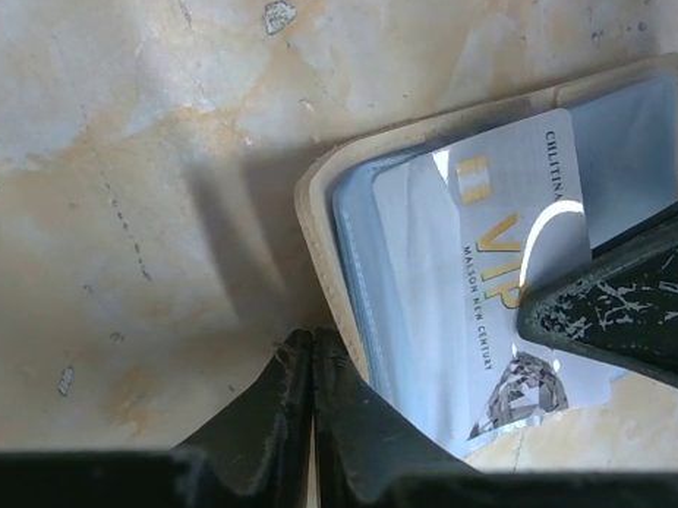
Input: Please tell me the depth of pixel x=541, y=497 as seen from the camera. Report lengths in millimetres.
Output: Maybe 32 mm.
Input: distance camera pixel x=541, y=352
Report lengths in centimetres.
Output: 17.5 cm, roughly.
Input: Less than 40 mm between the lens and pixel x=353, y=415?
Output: no
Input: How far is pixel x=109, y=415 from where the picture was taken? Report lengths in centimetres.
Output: Estimated at 12.9 cm.
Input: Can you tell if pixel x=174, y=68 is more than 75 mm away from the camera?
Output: yes
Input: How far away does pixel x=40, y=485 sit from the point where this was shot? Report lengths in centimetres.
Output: That's 3.1 cm.
